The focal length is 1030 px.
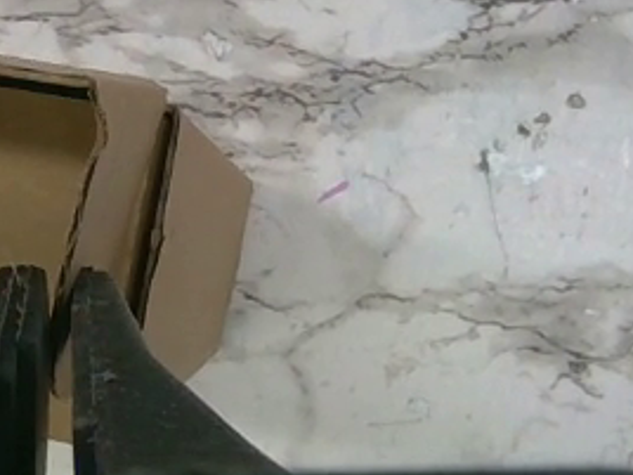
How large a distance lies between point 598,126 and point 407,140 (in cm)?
6.1

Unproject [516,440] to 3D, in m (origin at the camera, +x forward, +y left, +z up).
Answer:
(0.361, -0.062, -0.065)

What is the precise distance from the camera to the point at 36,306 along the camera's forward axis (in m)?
0.127

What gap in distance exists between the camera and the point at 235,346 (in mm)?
359

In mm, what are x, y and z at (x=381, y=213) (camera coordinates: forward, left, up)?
(360, -20, 8)

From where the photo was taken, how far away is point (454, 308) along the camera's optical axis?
1.183ft

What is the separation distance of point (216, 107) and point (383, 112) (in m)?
0.057

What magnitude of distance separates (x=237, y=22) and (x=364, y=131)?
5.8cm

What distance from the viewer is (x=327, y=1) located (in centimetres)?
36.0

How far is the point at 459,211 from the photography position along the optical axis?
1.183 feet

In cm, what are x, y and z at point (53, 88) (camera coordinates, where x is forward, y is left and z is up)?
(16.9, 4.5, 2.5)

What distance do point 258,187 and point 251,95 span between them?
3.2 cm

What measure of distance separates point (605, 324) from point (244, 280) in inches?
4.61

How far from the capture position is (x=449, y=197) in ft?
1.183

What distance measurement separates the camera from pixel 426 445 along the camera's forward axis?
14.19 inches

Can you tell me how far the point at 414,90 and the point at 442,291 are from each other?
0.068 metres

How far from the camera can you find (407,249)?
360 mm

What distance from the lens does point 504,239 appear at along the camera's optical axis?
0.361 meters
